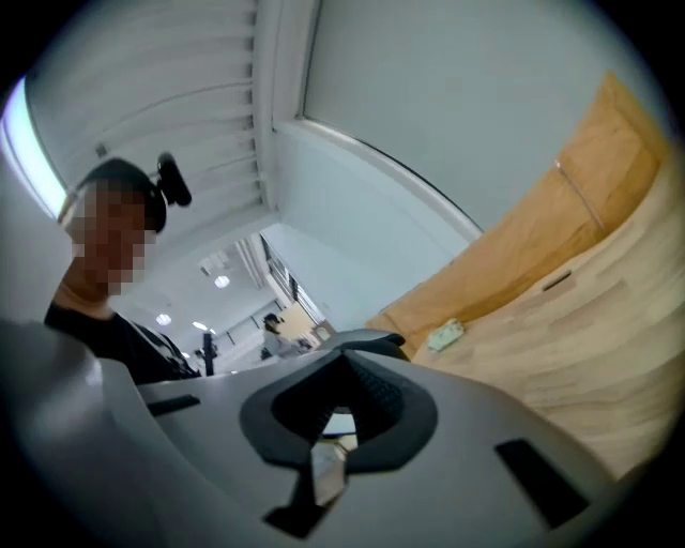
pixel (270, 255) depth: 414.6 centimeters
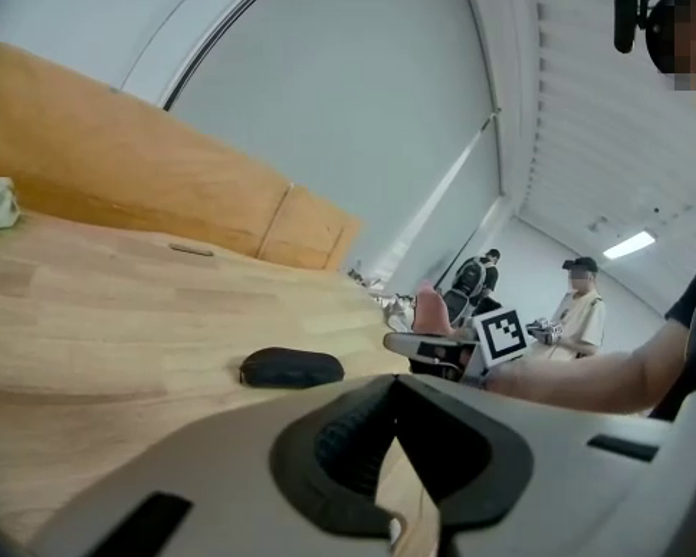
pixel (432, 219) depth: 184.5 centimeters
